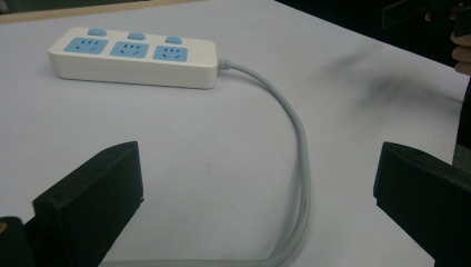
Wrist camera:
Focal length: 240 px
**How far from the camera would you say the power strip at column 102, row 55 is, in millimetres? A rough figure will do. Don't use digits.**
two hundred thirty-eight millimetres

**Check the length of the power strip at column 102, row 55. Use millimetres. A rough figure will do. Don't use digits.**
one hundred sixty-four millimetres

